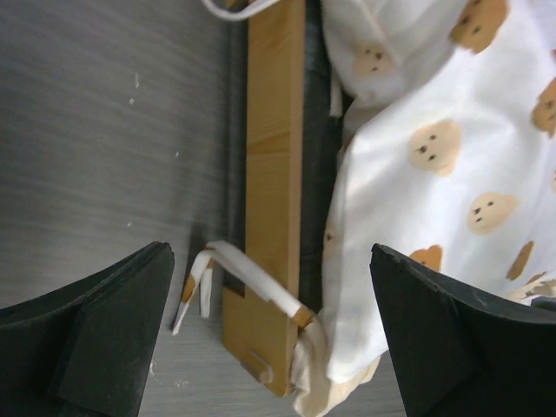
- The spot at pixel (113,129) to the spot at pixel (121,249), how far in millimetres? Tell me briefly.
- Straight line: 98 millimetres.
- Now determine: the spot at pixel (186,23) or the spot at pixel (83,334), which is farther from the camera? Tell me briefly.
- The more distant is the spot at pixel (186,23).
- Could you check if the spot at pixel (446,293) is closer to the camera than 220 millimetres?
- Yes
- Where along the depth axis is the spot at pixel (63,326), counting from the camera in millimetres? Tell me briefly.
- Depth: 73 millimetres.
- Would you say the spot at pixel (22,114) or the spot at pixel (121,249) is farther from the camera? Tell me briefly.
- The spot at pixel (121,249) is the farther one.
- Is the spot at pixel (113,129) more than 200 millimetres from where the picture was taken?
- Yes
